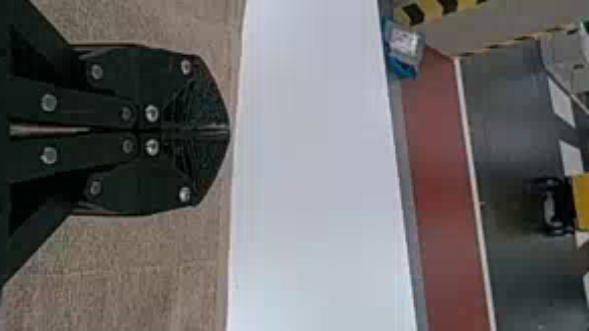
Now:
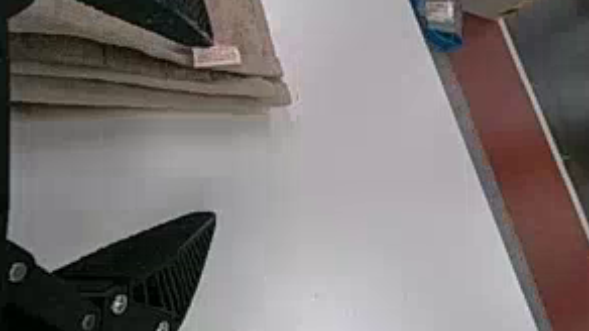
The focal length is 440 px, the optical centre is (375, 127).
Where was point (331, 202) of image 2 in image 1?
[278, 319]
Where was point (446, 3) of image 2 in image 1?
[412, 35]
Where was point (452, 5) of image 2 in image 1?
[417, 38]
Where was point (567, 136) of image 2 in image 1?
[489, 181]
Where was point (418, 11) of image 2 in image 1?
[384, 35]
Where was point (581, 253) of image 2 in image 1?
[475, 294]
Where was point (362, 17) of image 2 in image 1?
[344, 113]
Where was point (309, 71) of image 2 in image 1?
[285, 175]
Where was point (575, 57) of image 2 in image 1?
[514, 108]
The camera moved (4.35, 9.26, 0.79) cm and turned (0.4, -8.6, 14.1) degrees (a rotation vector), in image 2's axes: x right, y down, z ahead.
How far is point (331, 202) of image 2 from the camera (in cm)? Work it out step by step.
Same point in image 1: (278, 319)
Lens distortion: small
With the camera's turn undone = (278, 319) rotated by (-0.4, 8.6, -14.1) degrees = (394, 330)
Parallax in y = 330 - 202 = 128 px
Pixels from centre = 330 - 127 = 203 px
Depth = (focal length · move down - pixels from centre · move ahead) / parallax = (440 · 9.26 - 203 · 0.79) / 128 = (4074.4 - 160.37) / 128 = 3914.03 / 128 = 30.6 cm
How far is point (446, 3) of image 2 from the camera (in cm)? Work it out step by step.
Same point in image 1: (412, 35)
Lens distortion: small
With the camera's turn undone = (412, 35) rotated by (-0.4, 8.6, -14.1) degrees = (455, 22)
Parallax in y = 22 - 3 = 19 px
Pixels from centre = 22 - 127 = -105 px
Depth = (focal length · move down - pixels from centre · move ahead) / parallax = (440 · 9.26 - (-105) · 0.79) / 19 = (4074.4 - (-82.95)) / 19 = 4157.35 / 19 = 218.8 cm
